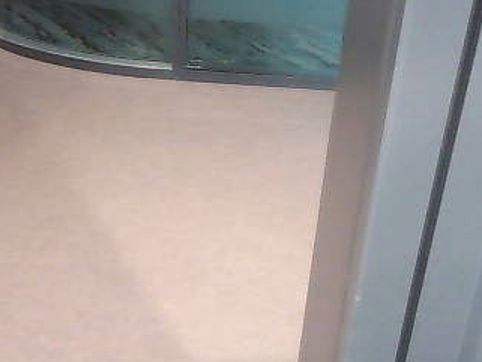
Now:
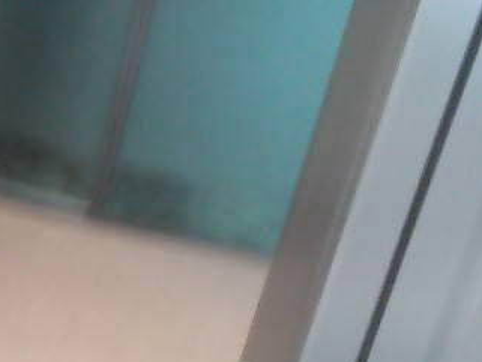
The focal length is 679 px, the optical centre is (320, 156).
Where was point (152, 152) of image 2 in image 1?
[222, 1]
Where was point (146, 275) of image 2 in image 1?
[241, 122]
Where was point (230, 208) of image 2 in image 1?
[310, 45]
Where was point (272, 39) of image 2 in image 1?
out of view
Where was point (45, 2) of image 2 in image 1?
out of view
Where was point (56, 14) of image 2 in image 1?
out of view
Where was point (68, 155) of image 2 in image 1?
[143, 19]
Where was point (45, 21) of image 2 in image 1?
out of view
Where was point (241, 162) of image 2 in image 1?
out of view
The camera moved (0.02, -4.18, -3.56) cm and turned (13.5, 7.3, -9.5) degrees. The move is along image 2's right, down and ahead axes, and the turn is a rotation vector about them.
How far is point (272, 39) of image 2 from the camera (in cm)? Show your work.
Same point in image 1: out of view, so can't triangulate
Estimated depth ≈ 268.1 cm
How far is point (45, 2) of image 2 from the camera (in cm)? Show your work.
Same point in image 1: out of view, so can't triangulate
Estimated depth ≈ 246.5 cm
